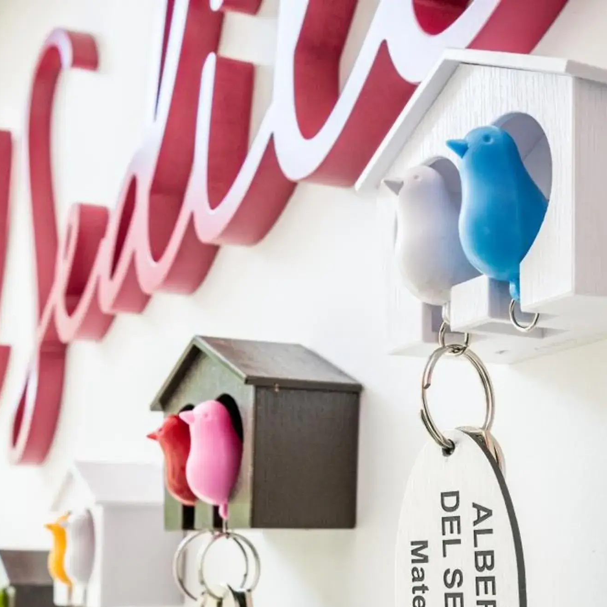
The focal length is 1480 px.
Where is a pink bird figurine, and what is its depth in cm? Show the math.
Location: (212, 453)
Edges: (208, 402), (223, 517)
Size in pixels = sqrt((223 - 208)^2 + (517 - 402)^2) = 116 px
Actual size ≈ 4.0 cm
Distance from the camera = focal length * actual size / size in pixels = 1480 * 4.0 / 116 = 51.0 cm
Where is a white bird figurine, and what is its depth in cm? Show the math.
Location: (429, 230)
Edges: (425, 163), (435, 305)
Size in pixels = sqrt((435 - 425)^2 + (305 - 163)^2) = 142 px
Actual size ≈ 3.8 cm
Distance from the camera = focal length * actual size / size in pixels = 1480 * 3.8 / 142 = 39.6 cm
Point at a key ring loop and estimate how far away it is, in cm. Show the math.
Location: (482, 380)
Edges: (443, 324), (494, 458)
Size in pixels = sqrt((494 - 443)^2 + (458 - 324)^2) = 143 px
Actual size ≈ 3.9 cm
Distance from the camera = focal length * actual size / size in pixels = 1480 * 3.9 / 143 = 40.4 cm
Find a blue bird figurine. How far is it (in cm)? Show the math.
Location: (497, 204)
Edges: (486, 126), (515, 299)
Size in pixels = sqrt((515 - 486)^2 + (299 - 126)^2) = 175 px
Actual size ≈ 4.4 cm
Distance from the camera = focal length * actual size / size in pixels = 1480 * 4.4 / 175 = 37.2 cm
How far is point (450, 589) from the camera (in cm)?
40.2
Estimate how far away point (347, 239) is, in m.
0.53
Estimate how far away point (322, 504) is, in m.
0.52
